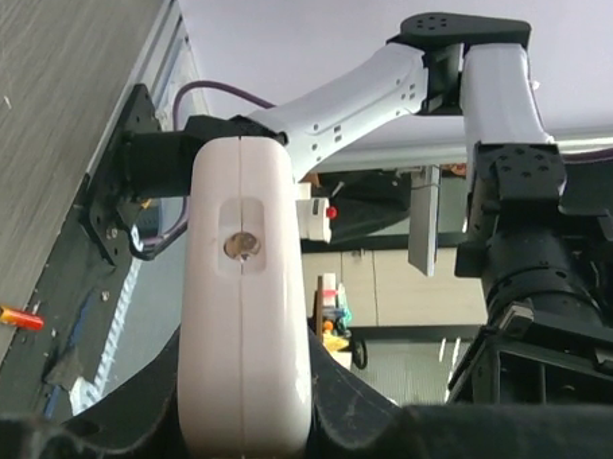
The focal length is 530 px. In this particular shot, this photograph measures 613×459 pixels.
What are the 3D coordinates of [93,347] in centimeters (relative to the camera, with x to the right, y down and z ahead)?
(-17.5, 9.7, 41.5)

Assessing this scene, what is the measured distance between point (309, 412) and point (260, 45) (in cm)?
73.3

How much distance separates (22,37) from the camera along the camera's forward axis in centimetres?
35.0

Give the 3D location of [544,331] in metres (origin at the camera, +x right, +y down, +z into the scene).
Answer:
(0.112, 0.049, 0.257)

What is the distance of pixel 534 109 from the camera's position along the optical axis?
18.10 inches

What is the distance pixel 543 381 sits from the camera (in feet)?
0.80

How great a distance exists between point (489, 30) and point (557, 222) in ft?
0.85

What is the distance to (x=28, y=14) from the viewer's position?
14.15 inches

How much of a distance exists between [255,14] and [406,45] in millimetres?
247

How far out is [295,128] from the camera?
47.7cm

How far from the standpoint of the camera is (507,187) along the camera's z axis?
0.36 metres

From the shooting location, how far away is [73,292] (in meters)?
0.39

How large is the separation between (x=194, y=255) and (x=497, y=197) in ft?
1.06

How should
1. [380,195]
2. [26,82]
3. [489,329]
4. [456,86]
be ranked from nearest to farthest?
[489,329]
[26,82]
[456,86]
[380,195]

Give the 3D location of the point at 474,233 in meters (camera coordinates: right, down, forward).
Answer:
(0.120, 0.003, 0.391)

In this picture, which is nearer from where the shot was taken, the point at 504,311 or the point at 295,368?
the point at 295,368

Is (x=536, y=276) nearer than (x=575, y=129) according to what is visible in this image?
Yes

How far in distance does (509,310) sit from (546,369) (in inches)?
1.19

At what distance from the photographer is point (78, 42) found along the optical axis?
42.8 cm

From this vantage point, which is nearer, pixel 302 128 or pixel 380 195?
pixel 302 128

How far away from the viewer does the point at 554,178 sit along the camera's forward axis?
367mm

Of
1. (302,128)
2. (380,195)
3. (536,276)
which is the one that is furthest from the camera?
(380,195)

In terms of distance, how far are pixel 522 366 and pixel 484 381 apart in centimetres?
1.9
